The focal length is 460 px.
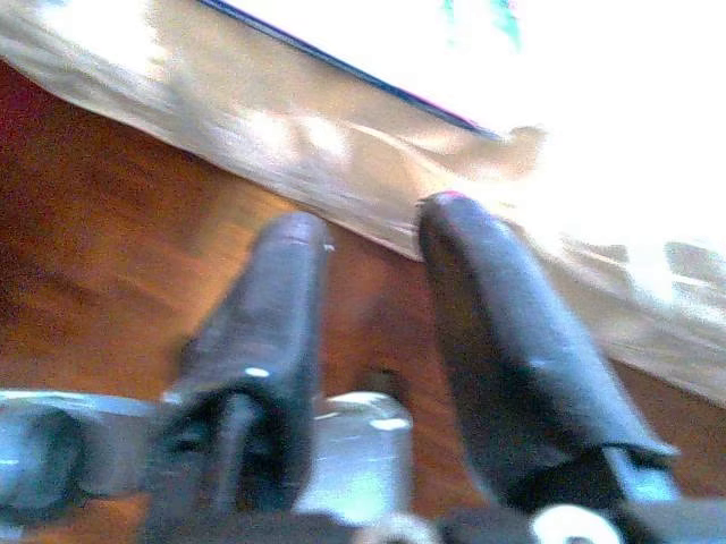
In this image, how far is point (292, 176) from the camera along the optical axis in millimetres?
382

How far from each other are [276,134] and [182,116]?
102 millimetres

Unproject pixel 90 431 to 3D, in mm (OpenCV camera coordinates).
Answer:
(-212, 126, 358)

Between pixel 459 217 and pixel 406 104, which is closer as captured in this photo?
pixel 459 217

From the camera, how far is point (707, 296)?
0.29m

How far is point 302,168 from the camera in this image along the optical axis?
36.5 cm

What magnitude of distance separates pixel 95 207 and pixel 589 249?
0.88 metres

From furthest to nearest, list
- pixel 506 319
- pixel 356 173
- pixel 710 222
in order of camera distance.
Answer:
pixel 356 173, pixel 710 222, pixel 506 319

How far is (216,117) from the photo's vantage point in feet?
1.18

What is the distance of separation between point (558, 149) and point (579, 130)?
0.02m

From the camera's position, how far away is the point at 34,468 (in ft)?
1.05

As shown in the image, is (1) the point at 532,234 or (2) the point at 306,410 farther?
(1) the point at 532,234

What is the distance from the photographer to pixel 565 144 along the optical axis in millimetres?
274

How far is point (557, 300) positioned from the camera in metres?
0.06

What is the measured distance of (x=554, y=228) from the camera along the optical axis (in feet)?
0.96

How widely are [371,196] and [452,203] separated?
27.1 centimetres

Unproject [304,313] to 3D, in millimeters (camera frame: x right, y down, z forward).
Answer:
(-8, 6, 64)

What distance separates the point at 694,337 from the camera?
31.6cm

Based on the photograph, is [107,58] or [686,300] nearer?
[686,300]

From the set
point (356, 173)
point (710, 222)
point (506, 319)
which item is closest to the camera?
point (506, 319)

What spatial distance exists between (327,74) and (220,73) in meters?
0.08

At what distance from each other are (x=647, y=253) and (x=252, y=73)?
11.09 inches

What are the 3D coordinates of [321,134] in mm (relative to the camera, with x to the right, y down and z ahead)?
(-27, -97, 322)
